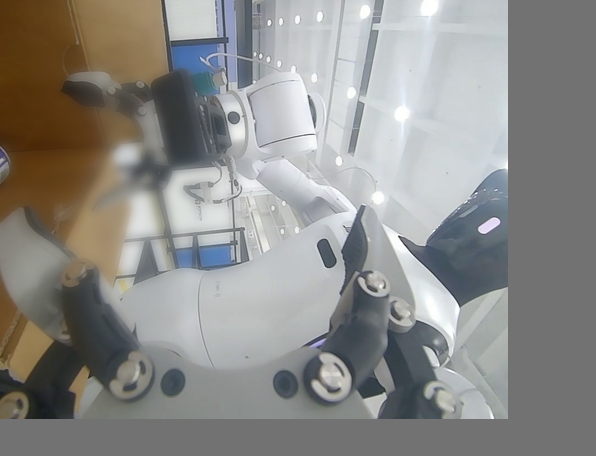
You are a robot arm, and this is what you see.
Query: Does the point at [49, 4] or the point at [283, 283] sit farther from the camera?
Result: The point at [283, 283] is more distant.
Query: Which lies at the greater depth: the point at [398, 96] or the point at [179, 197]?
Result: The point at [398, 96] sits farther back.
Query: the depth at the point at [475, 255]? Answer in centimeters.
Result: The point at [475, 255] sits about 48.7 cm away.
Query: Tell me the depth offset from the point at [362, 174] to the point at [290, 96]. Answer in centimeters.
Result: Roughly -521.4 cm.
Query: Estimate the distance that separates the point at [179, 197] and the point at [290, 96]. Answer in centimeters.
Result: I'd say 349.7 cm.
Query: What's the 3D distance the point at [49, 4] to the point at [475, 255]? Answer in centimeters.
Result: Estimated: 73.8 cm.
